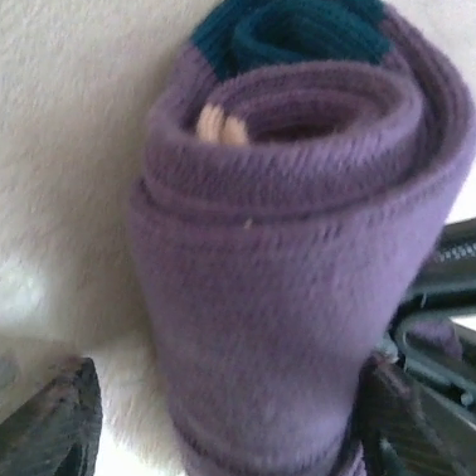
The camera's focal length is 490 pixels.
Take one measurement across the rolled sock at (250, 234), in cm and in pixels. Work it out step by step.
Physical span ≈ 4.6 cm
Edges: (129, 199), (411, 282)
Span in pixels = √((411 − 129)² + (282 − 199)²) = 294 px
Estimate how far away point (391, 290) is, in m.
0.07
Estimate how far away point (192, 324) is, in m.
0.07
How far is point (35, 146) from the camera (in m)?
0.09
